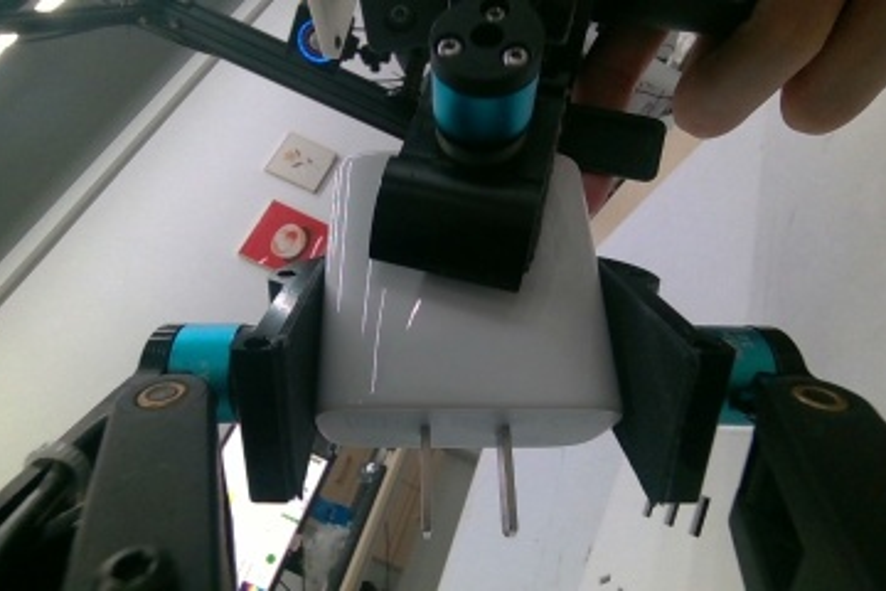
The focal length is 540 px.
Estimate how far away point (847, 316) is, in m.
0.186
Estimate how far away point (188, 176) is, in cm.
347.9
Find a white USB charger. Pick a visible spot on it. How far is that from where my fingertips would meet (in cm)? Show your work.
Where the fingertips would meet: at (459, 304), depth ≈ 11.2 cm
White USB charger: at (456, 333), depth ≈ 8.0 cm
Forward = object depth - fingertip depth = 8.0 - 11.2 = -3.2 cm
Right of the fingertips ≈ -0.3 cm
Down from the fingertips ≈ 0.4 cm
Straight-line distance = √(forward² + right² + down²) = √((-3.2)² + (-0.3)² + 0.4²) = 3.2 cm
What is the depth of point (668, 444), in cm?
7.1
